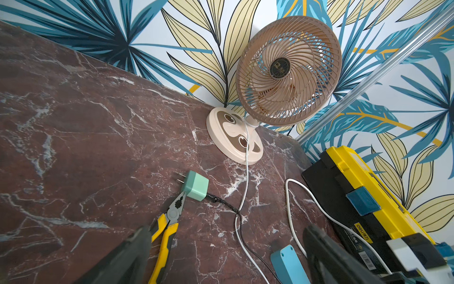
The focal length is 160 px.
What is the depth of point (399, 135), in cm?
61.4
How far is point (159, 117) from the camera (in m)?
0.394
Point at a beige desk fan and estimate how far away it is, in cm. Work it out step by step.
Position in the image: (290, 59)
Edges: (237, 67), (315, 113)
Size in the image = sqrt((315 - 237)^2 + (113 - 67)^2) = 91 px
Actual size: about 22.0 cm
Distance = focal length * actual size / size in the image = 160 * 22.0 / 91 = 38.7 cm
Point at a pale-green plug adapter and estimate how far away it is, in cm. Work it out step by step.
Position in the image: (194, 185)
Edges: (184, 181), (207, 190)
Size in the image = sqrt((207 - 184)^2 + (190 - 181)^2) = 25 px
Actual size: about 4.8 cm
Distance = focal length * actual size / size in the image = 160 * 4.8 / 25 = 30.7 cm
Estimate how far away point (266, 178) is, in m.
0.501
